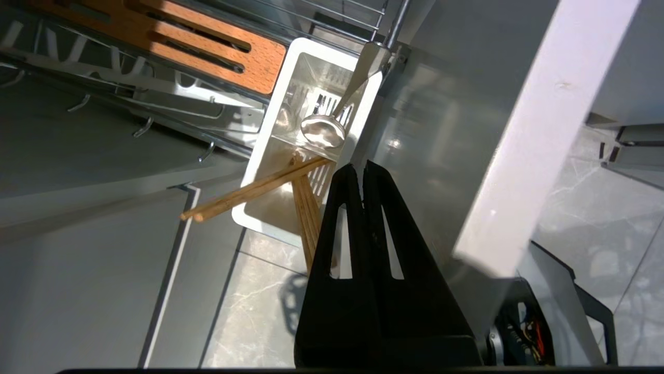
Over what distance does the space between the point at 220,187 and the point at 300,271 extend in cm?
42.2

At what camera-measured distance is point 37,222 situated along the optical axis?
0.247 m

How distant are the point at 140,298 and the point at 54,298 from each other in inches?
5.67

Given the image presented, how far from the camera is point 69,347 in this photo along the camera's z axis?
0.308 m

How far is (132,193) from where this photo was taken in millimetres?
361

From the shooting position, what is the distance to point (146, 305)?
428 mm

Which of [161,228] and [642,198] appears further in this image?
[642,198]

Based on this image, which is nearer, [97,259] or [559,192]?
[97,259]

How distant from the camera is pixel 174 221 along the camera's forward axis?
0.442 m

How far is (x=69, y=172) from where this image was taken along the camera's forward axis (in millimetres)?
305

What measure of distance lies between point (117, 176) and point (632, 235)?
1.139 metres

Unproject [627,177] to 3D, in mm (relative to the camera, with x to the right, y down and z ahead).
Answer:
(746, -37, 831)

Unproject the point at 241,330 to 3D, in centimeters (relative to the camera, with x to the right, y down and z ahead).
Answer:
(-25.1, 39.2, 95.5)

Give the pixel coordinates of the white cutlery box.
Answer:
(268, 168)

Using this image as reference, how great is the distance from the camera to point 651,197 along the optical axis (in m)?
0.835

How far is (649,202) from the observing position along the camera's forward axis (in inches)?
32.98

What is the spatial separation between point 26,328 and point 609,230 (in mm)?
1137
